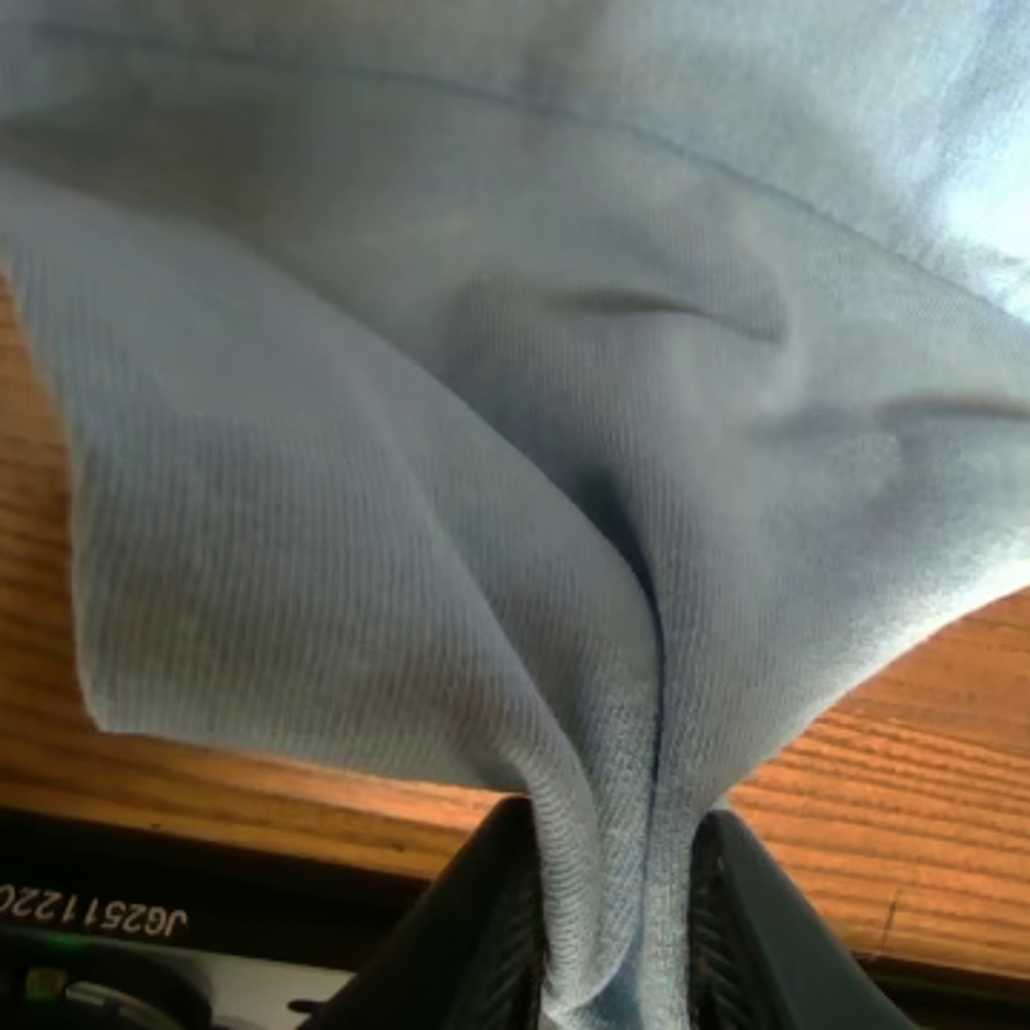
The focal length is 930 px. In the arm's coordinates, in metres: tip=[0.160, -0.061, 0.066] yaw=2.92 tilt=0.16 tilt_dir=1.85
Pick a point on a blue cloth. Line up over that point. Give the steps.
Blue cloth: at (636, 339)
Where the gripper would land: (590, 522)
Gap right in the picture ≈ 0.008 m
Gap up in the picture ≈ 0.023 m
Picture right, in the arm's axes = (cos(yaw), sin(yaw)) = (cos(2.92), sin(2.92)) = (-0.976, 0.220)
Picture up, in the arm's axes = (-sin(yaw), cos(yaw)) = (-0.220, -0.976)
Move = gap right × picture right + gap up × picture up = 0.008 × (-0.976, 0.220) + 0.023 × (-0.220, -0.976) = (-0.013, -0.021) m
New position = tip + move = (0.160, -0.061) + (-0.013, -0.021) = (0.147, -0.082) m
Distance to move = √((-0.013)² + (-0.021)²) = 0.025 m
Lined up to begin with (within 0.02 m)? 0.025 ≥ 0.02, so no
